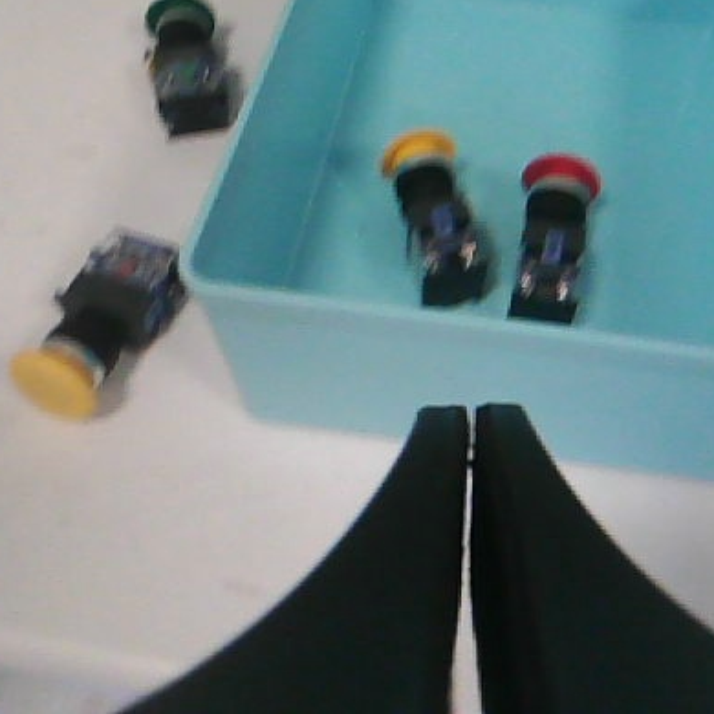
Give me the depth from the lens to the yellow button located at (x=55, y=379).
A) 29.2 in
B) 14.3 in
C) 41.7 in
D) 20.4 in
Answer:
B)
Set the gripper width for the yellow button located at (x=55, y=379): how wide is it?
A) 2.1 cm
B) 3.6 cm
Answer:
B)
